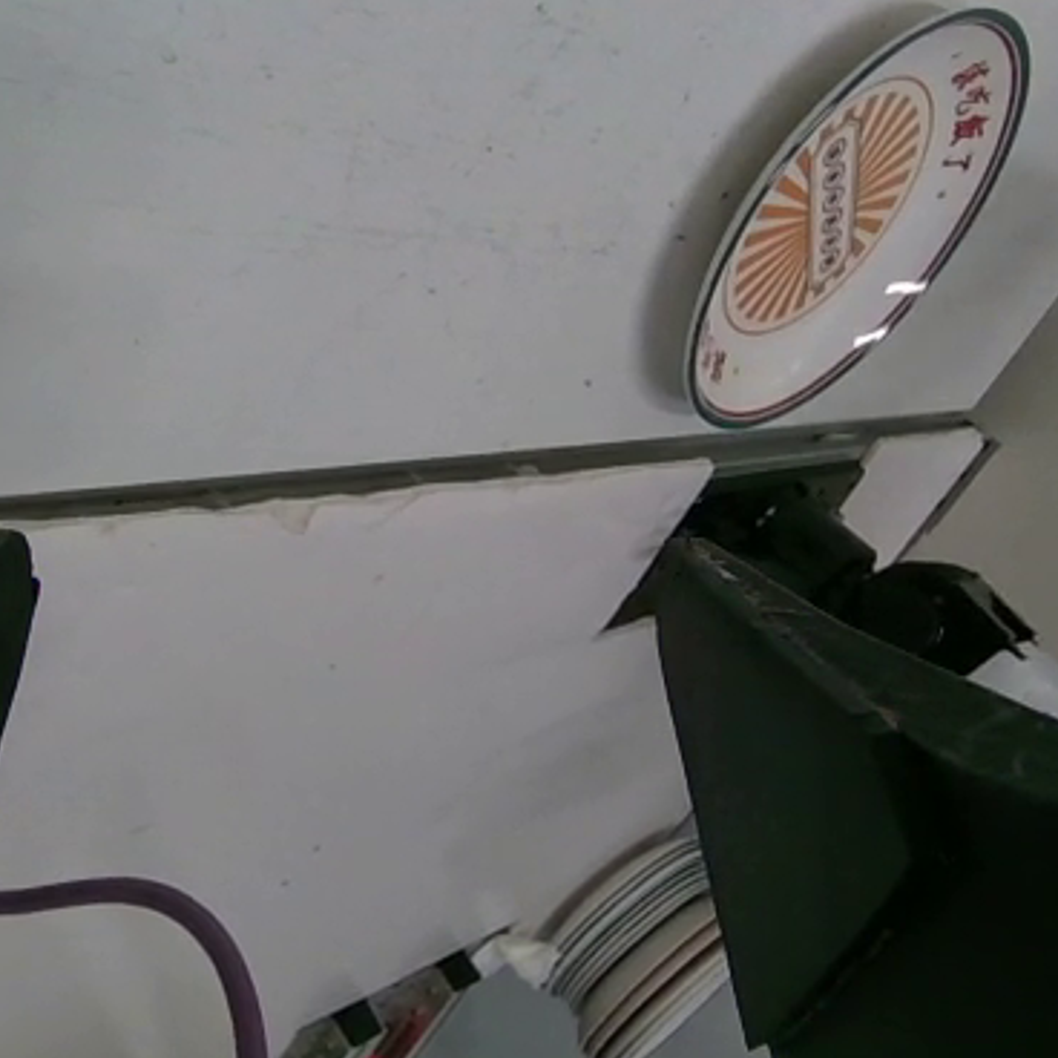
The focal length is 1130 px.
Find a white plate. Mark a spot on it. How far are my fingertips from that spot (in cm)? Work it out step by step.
Where the fingertips would meet: pixel (337, 560), depth ≈ 14.9 cm
White plate: pixel (869, 199), depth ≈ 51.0 cm
Ahead = object depth − fingertip depth = 51.0 − 14.9 = 36.1 cm
Right of the fingertips ≈ 22.9 cm
Down from the fingertips ≈ -12.3 cm
Distance = √(ahead² + right² + down²) = √(36.1² + 22.9² + (-12.3)²) = 44.5 cm
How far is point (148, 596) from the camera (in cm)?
37.7
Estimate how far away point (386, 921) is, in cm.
74.1
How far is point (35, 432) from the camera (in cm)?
31.1
